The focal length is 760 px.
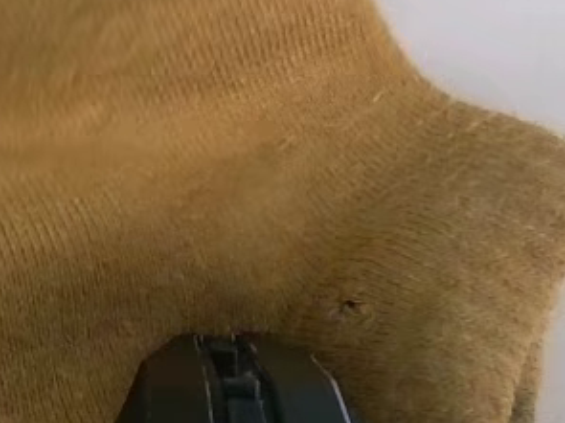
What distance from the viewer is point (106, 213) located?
0.097m

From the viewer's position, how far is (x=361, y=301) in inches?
3.78

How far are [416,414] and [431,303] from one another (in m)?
0.013

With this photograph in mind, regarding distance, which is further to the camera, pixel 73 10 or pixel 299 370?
pixel 73 10

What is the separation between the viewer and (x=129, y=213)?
0.322 feet

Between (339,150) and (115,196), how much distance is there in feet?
0.108

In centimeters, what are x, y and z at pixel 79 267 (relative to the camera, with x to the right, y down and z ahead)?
(-2.5, 0.7, 9.1)

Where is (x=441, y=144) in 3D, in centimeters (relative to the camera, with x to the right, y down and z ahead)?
(2.1, -0.9, 10.9)

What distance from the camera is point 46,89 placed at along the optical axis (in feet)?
0.334

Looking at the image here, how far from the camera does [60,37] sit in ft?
0.339

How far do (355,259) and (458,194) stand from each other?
15 millimetres

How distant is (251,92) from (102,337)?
0.142 feet

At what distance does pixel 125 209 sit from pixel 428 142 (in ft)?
0.140

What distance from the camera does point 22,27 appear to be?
10.1 centimetres

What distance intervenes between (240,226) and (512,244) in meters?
0.033

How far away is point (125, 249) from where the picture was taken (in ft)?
0.312

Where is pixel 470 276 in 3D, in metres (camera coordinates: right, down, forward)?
(0.022, 0.008, 0.094)

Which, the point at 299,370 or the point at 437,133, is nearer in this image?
the point at 299,370

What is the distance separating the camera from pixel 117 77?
0.348 ft

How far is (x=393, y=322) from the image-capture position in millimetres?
93
